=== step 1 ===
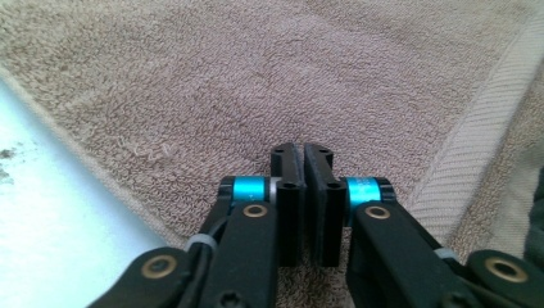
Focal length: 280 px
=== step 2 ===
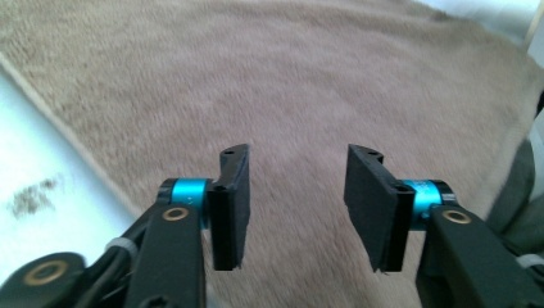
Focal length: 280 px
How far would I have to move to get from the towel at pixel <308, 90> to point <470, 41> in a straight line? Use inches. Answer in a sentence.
I get 8 inches.
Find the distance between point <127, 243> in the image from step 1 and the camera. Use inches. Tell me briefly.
Roughly 4 inches from the viewpoint.
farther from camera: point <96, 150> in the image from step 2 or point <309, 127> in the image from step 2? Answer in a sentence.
Point <309, 127> in the image from step 2 is the more distant one.
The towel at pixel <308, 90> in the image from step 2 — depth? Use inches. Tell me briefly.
About 8 inches from the camera.
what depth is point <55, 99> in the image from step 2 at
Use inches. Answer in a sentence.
It's about 7 inches away.
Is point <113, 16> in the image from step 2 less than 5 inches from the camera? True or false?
false
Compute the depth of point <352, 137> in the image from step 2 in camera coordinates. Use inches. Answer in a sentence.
I'd estimate 7 inches.
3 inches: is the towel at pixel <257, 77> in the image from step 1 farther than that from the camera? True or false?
true
